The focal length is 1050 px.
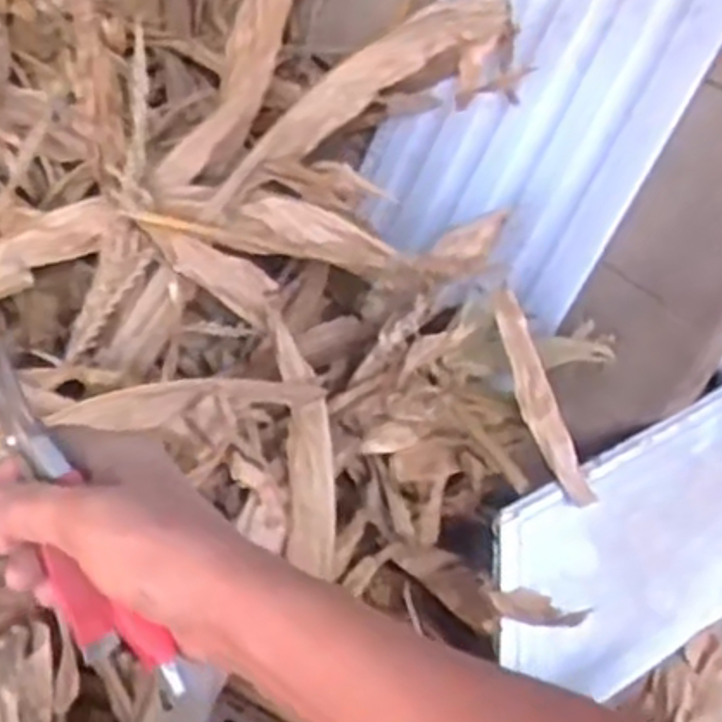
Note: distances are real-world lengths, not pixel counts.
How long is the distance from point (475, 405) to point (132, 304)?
12.37 inches

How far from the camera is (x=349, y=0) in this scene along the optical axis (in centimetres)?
116.6

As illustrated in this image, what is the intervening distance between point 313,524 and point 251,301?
0.602 ft

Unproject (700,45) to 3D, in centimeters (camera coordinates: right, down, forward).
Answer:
(28.7, -26.6, 87.5)

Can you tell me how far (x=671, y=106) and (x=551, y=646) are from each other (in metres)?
0.485

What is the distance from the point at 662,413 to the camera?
0.940 meters

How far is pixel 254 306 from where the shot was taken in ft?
2.703

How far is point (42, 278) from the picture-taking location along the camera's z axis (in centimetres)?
94.4

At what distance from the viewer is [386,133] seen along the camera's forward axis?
1.131 meters

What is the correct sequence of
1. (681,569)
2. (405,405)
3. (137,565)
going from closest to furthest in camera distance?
1. (137,565)
2. (405,405)
3. (681,569)

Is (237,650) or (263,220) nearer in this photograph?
(237,650)

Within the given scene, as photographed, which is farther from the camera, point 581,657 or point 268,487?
point 581,657

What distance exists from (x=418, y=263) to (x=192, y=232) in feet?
0.599

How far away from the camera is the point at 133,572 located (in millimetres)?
434

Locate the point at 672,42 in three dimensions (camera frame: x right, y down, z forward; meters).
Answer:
(0.269, -0.275, 0.893)

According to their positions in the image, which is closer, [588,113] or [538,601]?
[538,601]

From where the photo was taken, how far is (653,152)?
917 millimetres

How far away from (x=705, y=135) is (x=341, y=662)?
0.634 metres

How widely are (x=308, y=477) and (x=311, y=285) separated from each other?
203mm

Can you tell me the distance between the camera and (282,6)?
98.2 centimetres

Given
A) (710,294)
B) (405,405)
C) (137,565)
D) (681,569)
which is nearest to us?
(137,565)

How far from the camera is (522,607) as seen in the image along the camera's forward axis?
33.86 inches

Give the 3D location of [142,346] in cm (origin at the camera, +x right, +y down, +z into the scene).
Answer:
(-17.4, -1.2, 83.2)
